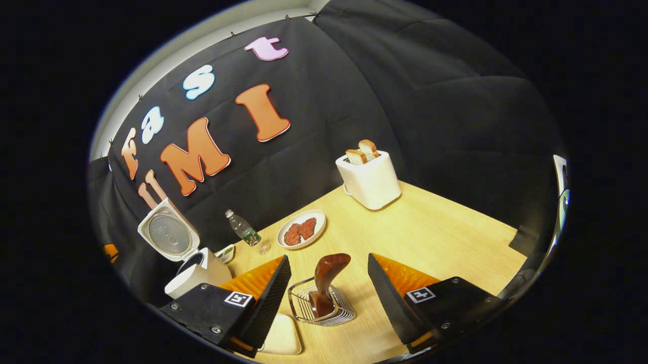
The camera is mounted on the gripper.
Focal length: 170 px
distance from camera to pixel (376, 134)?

74.7 cm

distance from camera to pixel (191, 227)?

42.2 cm

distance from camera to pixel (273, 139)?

65.3 cm

